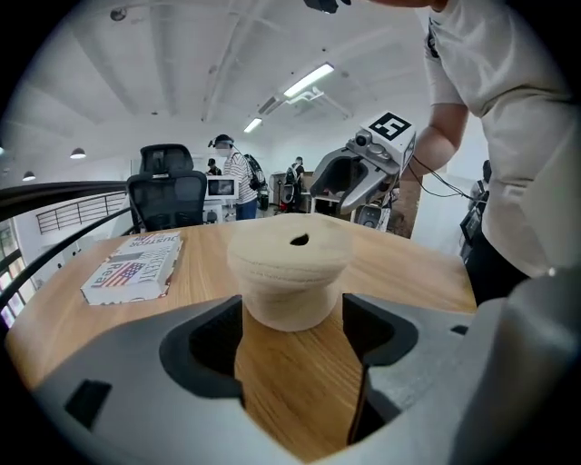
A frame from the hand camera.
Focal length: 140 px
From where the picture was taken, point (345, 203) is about 0.18m away.
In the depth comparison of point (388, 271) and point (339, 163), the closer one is point (339, 163).
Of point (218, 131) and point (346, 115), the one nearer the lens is point (346, 115).
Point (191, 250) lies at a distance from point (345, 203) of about 0.37m.
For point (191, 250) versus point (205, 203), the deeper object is point (205, 203).
